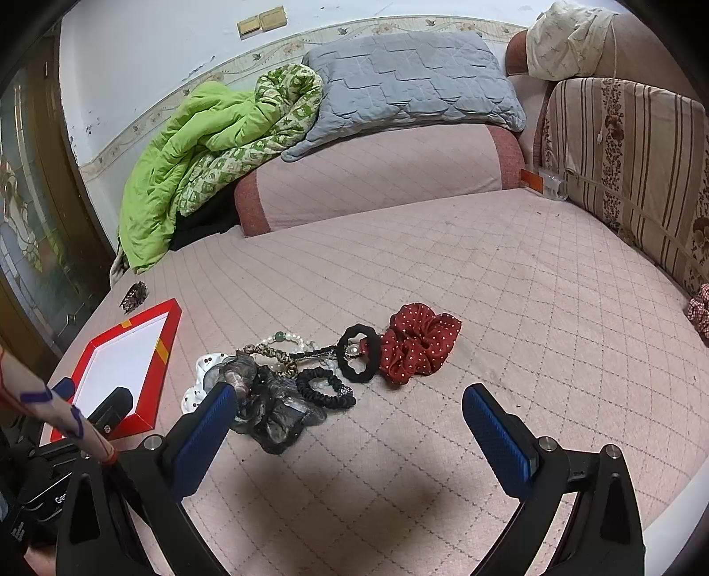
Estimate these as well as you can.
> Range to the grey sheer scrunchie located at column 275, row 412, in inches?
~7.9 inches.
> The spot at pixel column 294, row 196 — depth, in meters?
~0.636 meters.
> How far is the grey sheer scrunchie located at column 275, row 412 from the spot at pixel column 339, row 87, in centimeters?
~71.5 centimeters.
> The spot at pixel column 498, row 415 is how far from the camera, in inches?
~3.1 inches.
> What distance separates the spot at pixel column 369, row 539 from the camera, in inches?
~5.3 inches.
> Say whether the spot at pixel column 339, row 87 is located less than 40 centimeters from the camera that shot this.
No.
